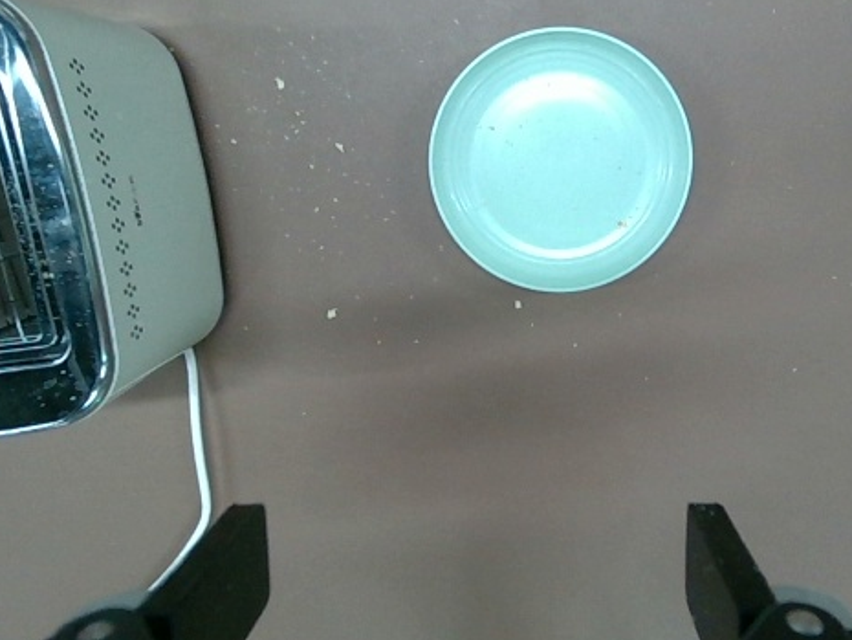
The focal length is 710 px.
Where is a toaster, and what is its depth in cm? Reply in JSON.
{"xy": [76, 264], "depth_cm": 38.6}
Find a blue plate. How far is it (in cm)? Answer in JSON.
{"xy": [561, 149], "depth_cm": 55.0}
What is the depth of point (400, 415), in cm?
59.2
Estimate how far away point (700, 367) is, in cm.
58.8
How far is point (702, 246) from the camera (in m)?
0.570
